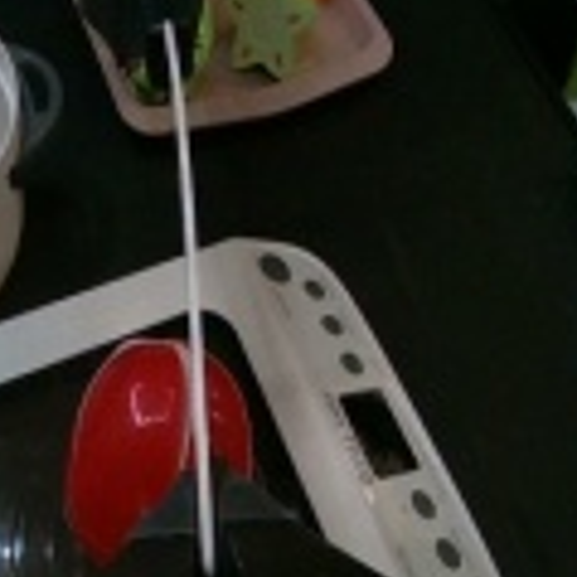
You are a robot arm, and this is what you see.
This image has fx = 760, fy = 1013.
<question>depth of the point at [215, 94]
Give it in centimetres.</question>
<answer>34.4</answer>
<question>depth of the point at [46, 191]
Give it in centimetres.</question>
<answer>30.7</answer>
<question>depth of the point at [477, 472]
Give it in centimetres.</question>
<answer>26.5</answer>
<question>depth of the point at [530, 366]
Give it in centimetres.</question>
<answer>29.2</answer>
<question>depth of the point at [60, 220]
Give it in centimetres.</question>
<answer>30.0</answer>
